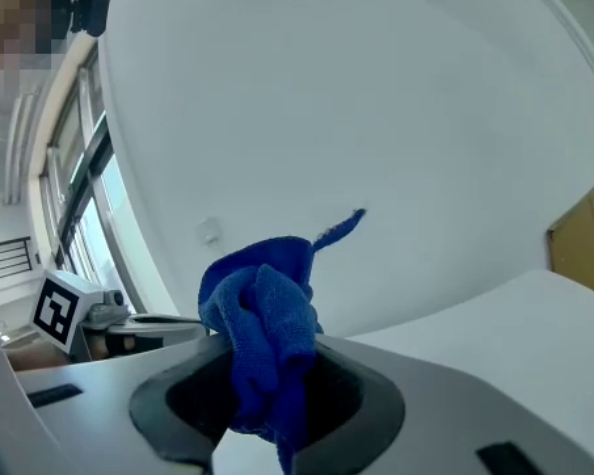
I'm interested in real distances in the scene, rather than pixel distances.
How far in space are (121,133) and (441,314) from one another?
59.67 inches

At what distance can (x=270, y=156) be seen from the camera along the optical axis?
1.966 ft

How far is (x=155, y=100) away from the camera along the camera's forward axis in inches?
26.06

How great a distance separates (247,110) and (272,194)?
0.306 meters

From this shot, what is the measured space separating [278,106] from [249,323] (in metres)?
0.662

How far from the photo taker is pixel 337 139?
545 millimetres

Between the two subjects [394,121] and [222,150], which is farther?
[222,150]

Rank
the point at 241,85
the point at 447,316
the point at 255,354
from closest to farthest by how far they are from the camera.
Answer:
the point at 255,354
the point at 447,316
the point at 241,85

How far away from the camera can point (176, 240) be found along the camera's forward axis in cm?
74.0

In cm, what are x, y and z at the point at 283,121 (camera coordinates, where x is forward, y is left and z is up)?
(56.9, 3.5, 36.5)

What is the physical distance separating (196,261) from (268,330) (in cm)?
75.7

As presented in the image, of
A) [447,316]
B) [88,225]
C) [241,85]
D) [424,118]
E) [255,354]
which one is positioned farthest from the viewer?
[88,225]

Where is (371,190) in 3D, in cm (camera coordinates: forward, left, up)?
(54.7, -21.4, 13.1)

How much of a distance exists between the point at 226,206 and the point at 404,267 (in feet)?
2.004

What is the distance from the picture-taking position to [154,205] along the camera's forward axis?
29.23 inches

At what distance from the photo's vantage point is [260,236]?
2.150 feet

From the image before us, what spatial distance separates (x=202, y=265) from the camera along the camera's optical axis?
2.390 feet

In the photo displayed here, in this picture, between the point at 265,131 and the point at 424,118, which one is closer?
the point at 424,118

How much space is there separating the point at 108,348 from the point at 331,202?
0.576 metres

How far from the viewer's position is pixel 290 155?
0.585m

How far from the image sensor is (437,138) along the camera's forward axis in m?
0.475

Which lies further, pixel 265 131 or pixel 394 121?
pixel 265 131

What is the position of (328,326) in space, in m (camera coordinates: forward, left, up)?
(0.646, -0.111, -0.301)
